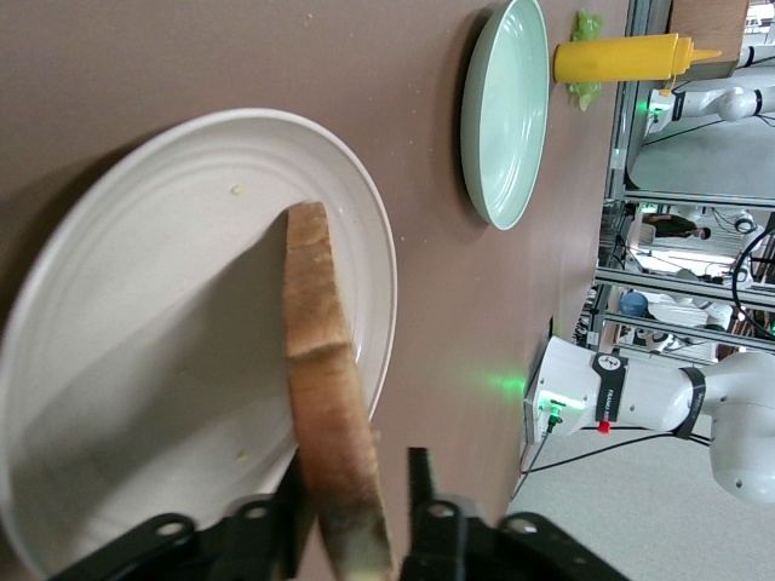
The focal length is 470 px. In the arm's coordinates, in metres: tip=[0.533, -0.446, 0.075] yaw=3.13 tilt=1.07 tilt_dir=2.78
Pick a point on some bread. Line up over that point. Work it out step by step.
Bread: pixel (337, 454)
Going straight down, the gripper lands at: (212, 409)
Gap right in the picture: about -0.024 m (measured parallel to the ground, though from here the point appears right of the landing spot)
Gap up in the picture: about 0.032 m (measured parallel to the ground, though from here the point appears below the landing spot)
Picture right, in the arm's axes = (cos(yaw), sin(yaw)) = (cos(3.13), sin(3.13)) = (-1.000, 0.012)
Picture up, in the arm's axes = (-sin(yaw), cos(yaw)) = (-0.012, -1.000)
Move = gap right * picture right + gap up * picture up = -0.024 * (-1.000, 0.012) + 0.032 * (-0.012, -1.000) = (0.024, -0.032) m
Target = tip + move = (0.533, -0.446) + (0.024, -0.032) = (0.557, -0.478) m
Distance to move = sqrt(0.024^2 + (-0.032)^2) = 0.040 m
Lined up already (within 0.02 m)? 0.040 >= 0.02, so no
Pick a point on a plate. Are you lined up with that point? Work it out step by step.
Plate: pixel (147, 408)
Going straight down, the gripper lands at: (212, 409)
Gap right in the picture: about -0.026 m
Gap up in the picture: about 0.017 m
Picture right, in the arm's axes = (cos(yaw), sin(yaw)) = (cos(3.13), sin(3.13)) = (-1.000, 0.012)
Picture up, in the arm's axes = (-sin(yaw), cos(yaw)) = (-0.012, -1.000)
Move = gap right * picture right + gap up * picture up = -0.026 * (-1.000, 0.012) + 0.017 * (-0.012, -1.000) = (0.026, -0.017) m
Target = tip + move = (0.533, -0.446) + (0.026, -0.017) = (0.559, -0.463) m
Distance to move = sqrt(0.026^2 + (-0.017)^2) = 0.031 m
Lined up (within 0.02 m)? 0.031 >= 0.02, so no
